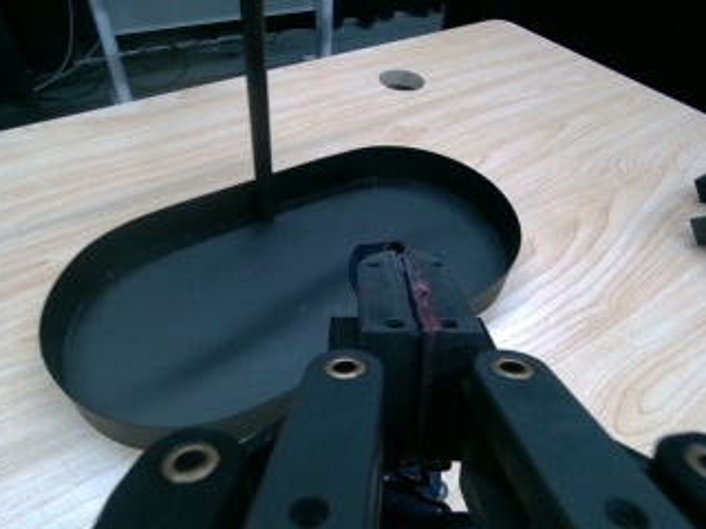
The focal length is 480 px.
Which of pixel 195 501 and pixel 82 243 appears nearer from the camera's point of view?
pixel 195 501

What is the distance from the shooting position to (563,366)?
28.1 cm

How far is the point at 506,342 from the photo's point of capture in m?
0.29

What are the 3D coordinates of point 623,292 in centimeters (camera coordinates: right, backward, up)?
(18.5, -32.5, -1.9)

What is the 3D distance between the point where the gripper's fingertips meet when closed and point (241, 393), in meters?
0.17

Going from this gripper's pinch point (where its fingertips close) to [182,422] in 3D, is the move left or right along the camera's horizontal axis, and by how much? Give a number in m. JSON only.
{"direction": "left", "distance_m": 0.096}

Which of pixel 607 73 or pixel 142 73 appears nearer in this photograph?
pixel 607 73

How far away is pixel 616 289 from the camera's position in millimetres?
327

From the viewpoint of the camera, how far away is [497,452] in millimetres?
63

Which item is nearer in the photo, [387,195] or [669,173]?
[387,195]

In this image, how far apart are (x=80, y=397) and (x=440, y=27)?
2487mm

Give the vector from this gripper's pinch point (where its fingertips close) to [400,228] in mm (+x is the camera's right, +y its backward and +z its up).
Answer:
(25, -237, 34)

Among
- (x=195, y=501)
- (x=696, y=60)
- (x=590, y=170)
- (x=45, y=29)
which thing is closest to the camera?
(x=195, y=501)

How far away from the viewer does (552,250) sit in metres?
0.35

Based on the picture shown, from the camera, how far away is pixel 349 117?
0.46 m

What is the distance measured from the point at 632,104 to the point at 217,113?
0.44 metres

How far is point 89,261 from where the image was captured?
28.0 cm

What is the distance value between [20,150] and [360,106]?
0.977ft

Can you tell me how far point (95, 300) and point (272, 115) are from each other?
0.801 feet

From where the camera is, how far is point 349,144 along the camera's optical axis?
426 millimetres

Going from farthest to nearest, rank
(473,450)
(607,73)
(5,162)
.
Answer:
(607,73) → (5,162) → (473,450)

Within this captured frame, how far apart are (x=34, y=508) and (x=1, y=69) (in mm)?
1458

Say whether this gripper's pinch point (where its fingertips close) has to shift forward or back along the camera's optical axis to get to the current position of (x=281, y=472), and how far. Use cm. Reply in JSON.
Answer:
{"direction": "back", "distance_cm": 6.2}

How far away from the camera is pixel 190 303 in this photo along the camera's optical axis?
293mm

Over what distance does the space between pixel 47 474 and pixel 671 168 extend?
0.52m

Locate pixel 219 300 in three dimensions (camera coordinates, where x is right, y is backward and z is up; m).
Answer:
(-0.082, -0.295, -0.022)

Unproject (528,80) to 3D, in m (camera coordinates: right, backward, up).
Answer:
(0.198, -0.539, 0.209)
